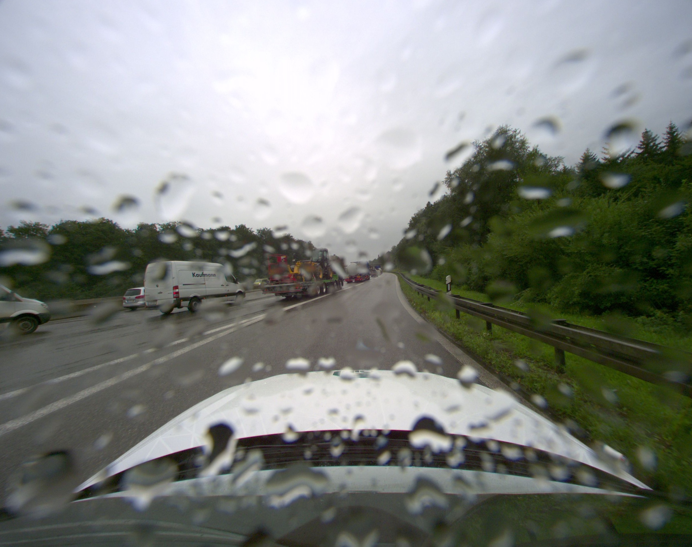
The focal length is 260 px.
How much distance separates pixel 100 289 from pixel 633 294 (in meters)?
91.8

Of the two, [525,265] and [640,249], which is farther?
[525,265]

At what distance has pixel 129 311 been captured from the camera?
1775 centimetres

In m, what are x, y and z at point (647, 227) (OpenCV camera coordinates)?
(9.10, -1.35, 7.94)

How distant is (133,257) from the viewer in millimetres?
73314

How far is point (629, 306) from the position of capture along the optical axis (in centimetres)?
796

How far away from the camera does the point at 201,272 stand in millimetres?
14005

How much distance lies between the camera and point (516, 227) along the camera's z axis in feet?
40.4

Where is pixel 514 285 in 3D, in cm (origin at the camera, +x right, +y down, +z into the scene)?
(928, 76, 1468)

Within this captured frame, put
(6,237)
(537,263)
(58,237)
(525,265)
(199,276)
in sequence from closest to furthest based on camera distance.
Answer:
1. (537,263)
2. (525,265)
3. (199,276)
4. (6,237)
5. (58,237)

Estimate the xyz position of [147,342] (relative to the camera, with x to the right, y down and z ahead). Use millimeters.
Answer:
(-9388, 3209, 11967)

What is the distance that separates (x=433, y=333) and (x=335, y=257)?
58.4 ft

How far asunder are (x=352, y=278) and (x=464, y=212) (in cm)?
1812

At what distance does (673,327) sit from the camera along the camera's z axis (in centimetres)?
612

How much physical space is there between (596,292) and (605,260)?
50.4 inches

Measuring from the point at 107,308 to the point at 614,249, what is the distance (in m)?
28.3

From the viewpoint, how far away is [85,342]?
6550mm

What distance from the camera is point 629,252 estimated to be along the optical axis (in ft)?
26.9

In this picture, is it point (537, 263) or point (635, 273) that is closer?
point (635, 273)

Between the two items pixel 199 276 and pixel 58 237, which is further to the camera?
pixel 58 237

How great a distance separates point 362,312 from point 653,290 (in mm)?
8528

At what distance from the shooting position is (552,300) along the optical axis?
9.02 meters

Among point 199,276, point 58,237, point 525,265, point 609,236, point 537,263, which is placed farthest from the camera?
point 58,237
